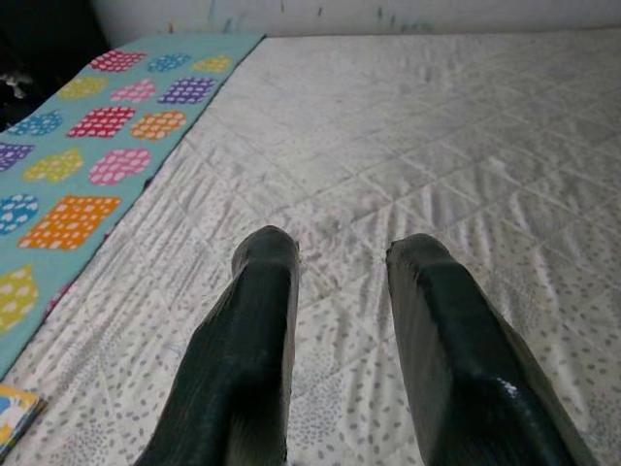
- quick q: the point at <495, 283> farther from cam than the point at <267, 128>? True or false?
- false
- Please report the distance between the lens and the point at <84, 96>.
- 41.6 in
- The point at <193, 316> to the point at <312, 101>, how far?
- 23.3 in
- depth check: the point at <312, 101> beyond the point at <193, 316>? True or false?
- true
